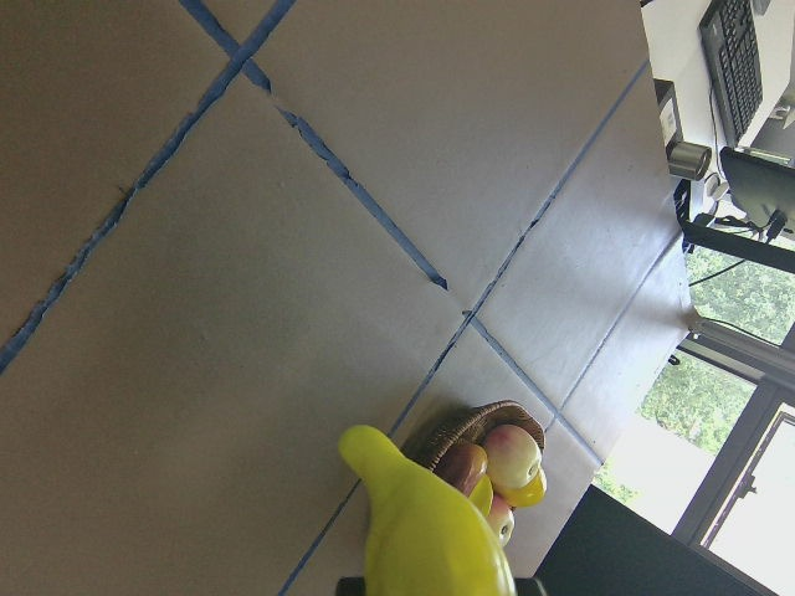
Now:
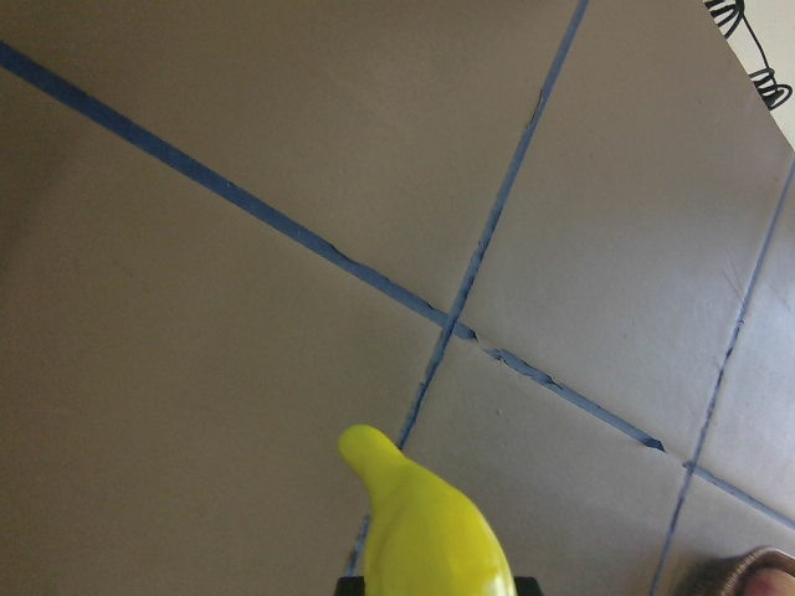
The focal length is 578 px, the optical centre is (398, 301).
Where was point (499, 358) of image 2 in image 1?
[294, 124]
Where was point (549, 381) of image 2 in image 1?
[346, 175]
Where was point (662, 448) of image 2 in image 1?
[446, 289]
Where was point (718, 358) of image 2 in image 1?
[523, 224]
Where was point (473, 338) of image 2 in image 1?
[267, 88]
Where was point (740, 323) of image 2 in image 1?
[552, 199]
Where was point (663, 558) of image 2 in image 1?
[421, 391]
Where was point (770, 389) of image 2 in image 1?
[561, 272]
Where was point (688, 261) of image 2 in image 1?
[521, 112]
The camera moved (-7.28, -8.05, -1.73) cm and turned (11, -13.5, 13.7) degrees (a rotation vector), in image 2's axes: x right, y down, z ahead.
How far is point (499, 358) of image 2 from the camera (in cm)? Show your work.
Match in image 1: (294, 124)
Lens distortion: small
Without the rotation = (294, 124) rotated by (-11, 13.5, -13.7) degrees = (408, 254)
Parallax in y = 254 - 358 = -104 px
Pixels from centre = 254 - 301 = -47 px
Depth = (focal length · move down - pixels from centre · move ahead) / parallax = (578 · (-8.05) - (-47) · (-1.73)) / (-104) = (-4652.9 - 81.31) / (-104) = -4734.21 / (-104) = 45.5 cm
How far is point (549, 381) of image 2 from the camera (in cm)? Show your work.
Match in image 1: (346, 175)
Lens distortion: small
Without the rotation = (346, 175) rotated by (-11, 13.5, -13.7) degrees = (467, 287)
Parallax in y = 287 - 381 = -94 px
Pixels from centre = 287 - 301 = -14 px
Depth = (focal length · move down - pixels from centre · move ahead) / parallax = (578 · (-8.05) - (-14) · (-1.73)) / (-94) = (-4652.9 - 24.22) / (-94) = -4677.12 / (-94) = 49.8 cm
